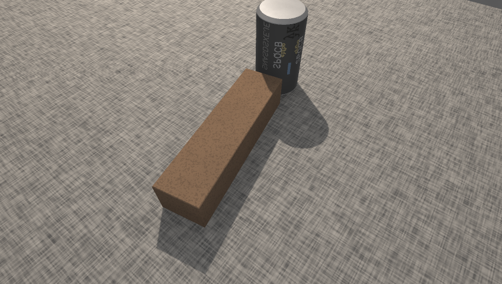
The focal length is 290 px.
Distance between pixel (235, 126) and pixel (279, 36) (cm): 12.7
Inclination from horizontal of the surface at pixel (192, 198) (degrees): 0
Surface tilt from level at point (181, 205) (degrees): 90
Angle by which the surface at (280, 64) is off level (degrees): 90
